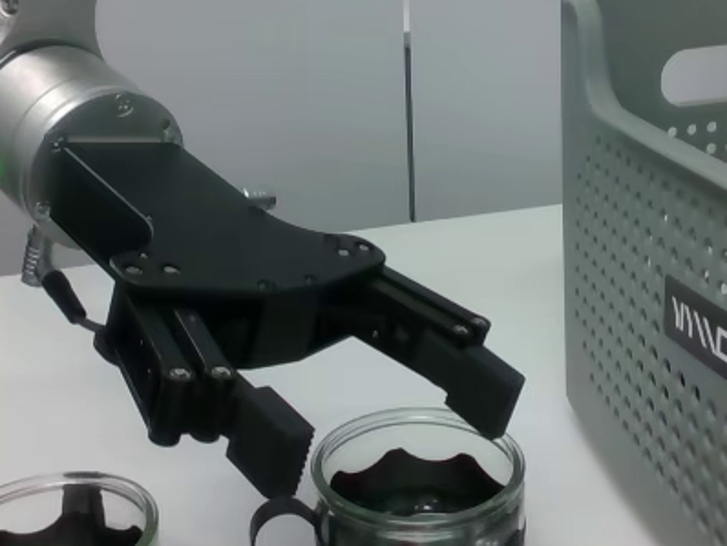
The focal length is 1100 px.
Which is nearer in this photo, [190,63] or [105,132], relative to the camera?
[105,132]

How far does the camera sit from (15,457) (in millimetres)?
502

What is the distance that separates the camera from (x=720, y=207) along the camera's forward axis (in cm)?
33.2

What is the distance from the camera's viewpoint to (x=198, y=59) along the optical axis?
799 mm

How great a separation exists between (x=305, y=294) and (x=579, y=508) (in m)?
0.183

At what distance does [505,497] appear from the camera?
375 mm

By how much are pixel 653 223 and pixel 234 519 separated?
0.664 feet

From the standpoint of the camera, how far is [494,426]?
327 mm

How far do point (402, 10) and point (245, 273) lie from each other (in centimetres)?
53.1

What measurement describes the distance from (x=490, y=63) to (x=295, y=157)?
16.4 centimetres

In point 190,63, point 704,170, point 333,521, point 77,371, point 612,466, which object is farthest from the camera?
point 190,63

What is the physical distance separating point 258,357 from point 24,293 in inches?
15.83

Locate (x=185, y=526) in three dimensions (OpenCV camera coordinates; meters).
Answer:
(-0.071, 0.101, 0.446)

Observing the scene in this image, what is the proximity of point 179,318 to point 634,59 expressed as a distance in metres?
0.282

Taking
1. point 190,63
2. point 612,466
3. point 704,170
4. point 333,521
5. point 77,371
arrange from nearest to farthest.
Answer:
point 704,170 → point 333,521 → point 612,466 → point 77,371 → point 190,63

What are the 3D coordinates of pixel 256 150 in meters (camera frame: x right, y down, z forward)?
(-0.081, -0.093, 0.830)

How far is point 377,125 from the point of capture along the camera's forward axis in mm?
836

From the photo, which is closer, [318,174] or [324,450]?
[324,450]

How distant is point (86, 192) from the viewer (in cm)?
34.8

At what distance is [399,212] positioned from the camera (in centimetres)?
86.5

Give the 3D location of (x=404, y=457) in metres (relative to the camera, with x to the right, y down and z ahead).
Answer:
(0.016, 0.071, 0.430)

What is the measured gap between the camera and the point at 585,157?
17.07 inches

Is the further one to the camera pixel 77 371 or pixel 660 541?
pixel 77 371
